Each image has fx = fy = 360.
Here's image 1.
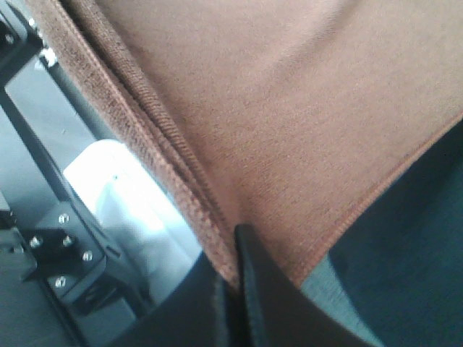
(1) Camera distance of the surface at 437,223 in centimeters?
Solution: Roughly 31.4 cm
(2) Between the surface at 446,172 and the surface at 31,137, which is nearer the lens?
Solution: The surface at 446,172
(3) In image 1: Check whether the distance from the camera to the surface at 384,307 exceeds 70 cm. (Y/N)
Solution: N
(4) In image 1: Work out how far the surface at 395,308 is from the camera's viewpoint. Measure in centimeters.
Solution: Roughly 31.5 cm
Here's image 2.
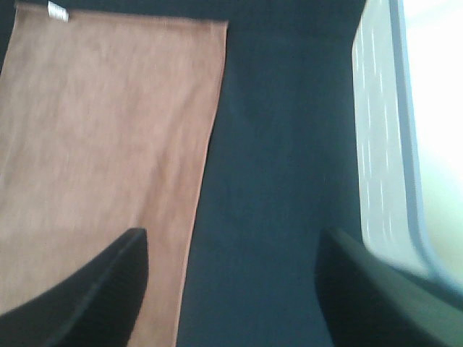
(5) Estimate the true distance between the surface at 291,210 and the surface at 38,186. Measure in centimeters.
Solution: Roughly 34.0 cm
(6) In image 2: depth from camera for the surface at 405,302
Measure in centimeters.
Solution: Roughly 7.7 cm
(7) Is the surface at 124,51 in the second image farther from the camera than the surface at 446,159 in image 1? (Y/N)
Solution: Y
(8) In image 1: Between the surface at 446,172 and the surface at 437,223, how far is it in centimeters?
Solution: Roughly 4.5 cm
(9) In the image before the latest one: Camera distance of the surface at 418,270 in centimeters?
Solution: Roughly 31.4 cm
